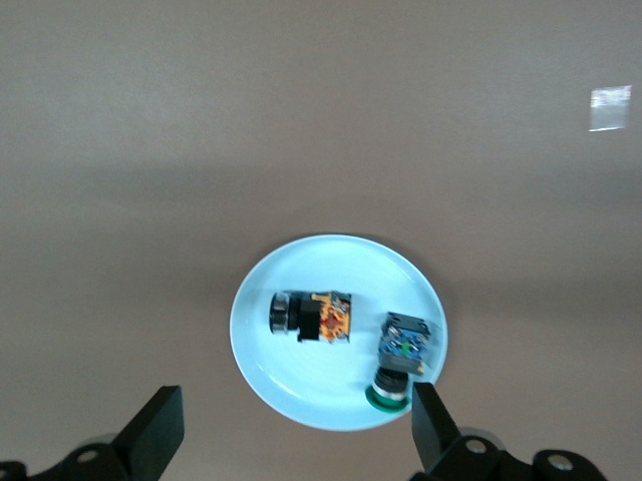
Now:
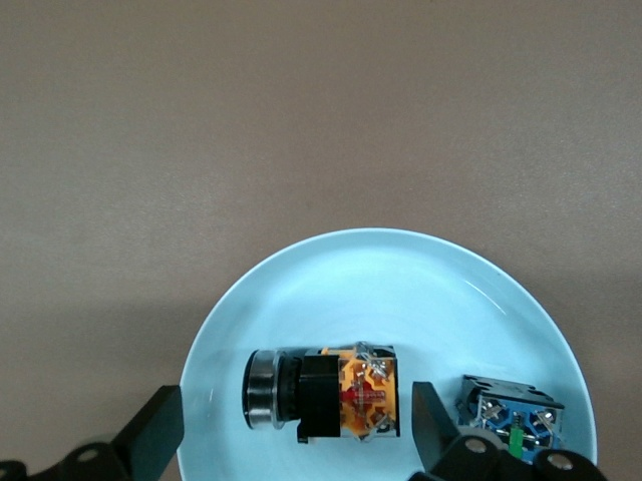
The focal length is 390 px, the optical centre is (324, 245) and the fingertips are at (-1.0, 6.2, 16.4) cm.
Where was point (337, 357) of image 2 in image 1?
[320, 302]
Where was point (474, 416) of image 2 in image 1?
[388, 335]
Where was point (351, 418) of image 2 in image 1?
[325, 331]
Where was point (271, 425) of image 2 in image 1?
[283, 332]
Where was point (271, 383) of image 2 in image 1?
[284, 312]
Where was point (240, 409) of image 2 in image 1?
[264, 321]
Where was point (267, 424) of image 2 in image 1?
[281, 331]
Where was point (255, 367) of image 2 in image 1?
[276, 304]
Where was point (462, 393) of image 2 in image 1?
[385, 322]
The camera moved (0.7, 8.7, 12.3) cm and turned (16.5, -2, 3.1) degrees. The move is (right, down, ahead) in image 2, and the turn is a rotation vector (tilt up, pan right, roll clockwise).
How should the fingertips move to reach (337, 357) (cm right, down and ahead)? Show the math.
Same point in image 1: (320, 302)
Lens distortion: small
With the camera's turn undone = (320, 302) rotated by (-16.5, 2, -3.1) degrees = (341, 425)
Disparity in y = 425 − 357 = 68 px
Pixels from centre = 425 − 245 = 180 px
Depth = (focal length × move down − pixels from centre × move ahead) ÷ disparity = (390 × 8.7 − 180 × 12.3) ÷ 68 = (3393 − 2214) ÷ 68 = 1179 ÷ 68 = 17.3 cm
Right of the camera = (x − centre x) × depth ÷ focal length = (337 − 324) × 17.3 ÷ 390 = 0.6 cm
Down from the camera = (y − centre y) × depth ÷ focal length = (357 − 245) × 17.3 ÷ 390 = 5.0 cm
From the fingertips = (right, down, depth) − fingertips = (0.6, 5.0, 17.3) − (-1.0, 6.2, 16.4) = (1.6, -1.2, 0.9) cm
Between the fingers? maybe
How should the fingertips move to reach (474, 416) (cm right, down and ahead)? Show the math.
Same point in image 1: (388, 335)
Lens distortion: small
With the camera's turn undone = (388, 335) rotated by (-16.5, 2, -3.1) degrees = (419, 462)
Disparity in x = 419 − 474 = -55 px
Pixels from centre = 419 − 324 = 95 px
Depth = (focal length × move right − pixels from centre × move ahead) ÷ disparity = (390 × 0.7 − 95 × 12.3) ÷ (-55) = (273 − 1168.5) ÷ (-55) = -895.5 ÷ (-55) = 16.3 cm
Right of the camera = (x − centre x) × depth ÷ focal length = (474 − 324) × 16.3 ÷ 390 = 6.3 cm
Down from the camera = (y − centre y) × depth ÷ focal length = (416 − 245) × 16.3 ÷ 390 = 7.1 cm
From the fingertips = (right, down, depth) − fingertips = (6.3, 7.1, 16.3) − (-1.0, 6.2, 16.4) = (7.3, 0.9, -0.1) cm
Between the fingers? no
